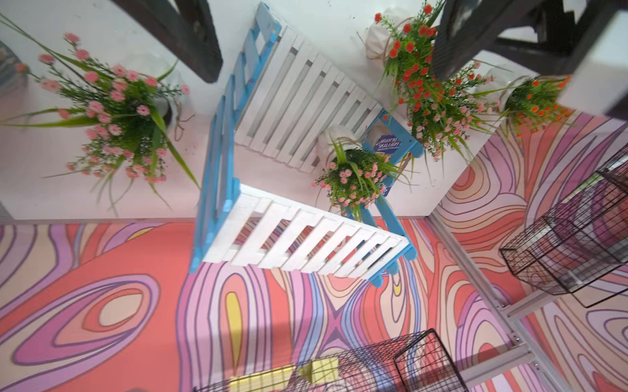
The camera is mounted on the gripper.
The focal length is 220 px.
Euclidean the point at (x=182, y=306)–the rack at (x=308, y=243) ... 0.367 m
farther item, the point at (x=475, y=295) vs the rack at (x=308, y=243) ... the point at (x=475, y=295)
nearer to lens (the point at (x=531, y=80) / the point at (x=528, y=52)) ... the point at (x=528, y=52)
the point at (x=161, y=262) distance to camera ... 0.521 m
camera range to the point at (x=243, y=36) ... 0.357 m
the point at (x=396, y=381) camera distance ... 0.476 m
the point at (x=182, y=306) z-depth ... 0.477 m
